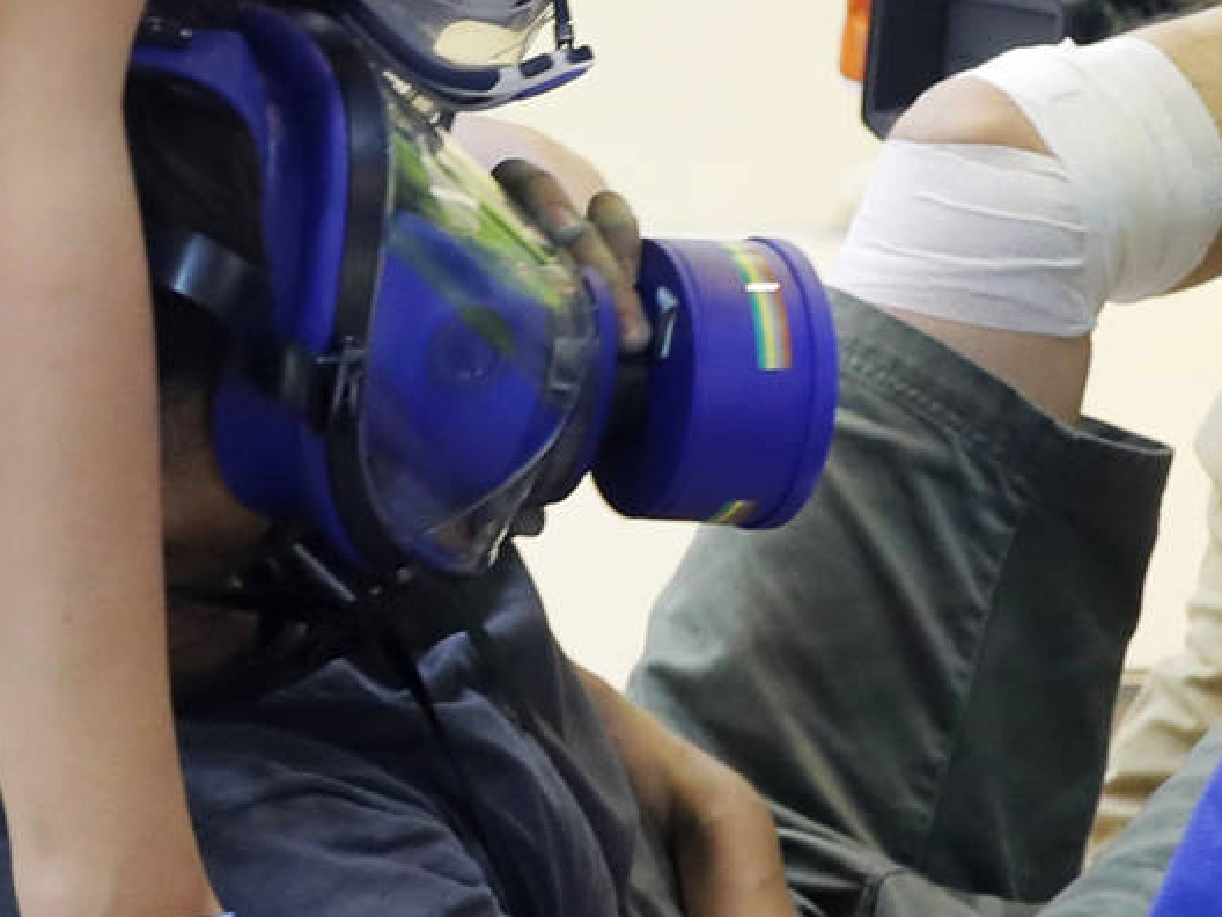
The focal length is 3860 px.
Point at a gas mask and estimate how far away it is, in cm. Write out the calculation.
Pixel: (464, 334)
Endpoints: (135, 65), (808, 489)
Span in pixels = sqrt((808 - 135)**2 + (489 - 65)**2) = 795 px
Physical span ~ 27.4 cm
Distance = focal length * physical span / span in pixels = 3860 * 27.4 / 795 = 133.0 cm
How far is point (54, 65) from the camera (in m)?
1.20
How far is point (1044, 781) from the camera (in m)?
1.77
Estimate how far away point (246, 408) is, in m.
1.29
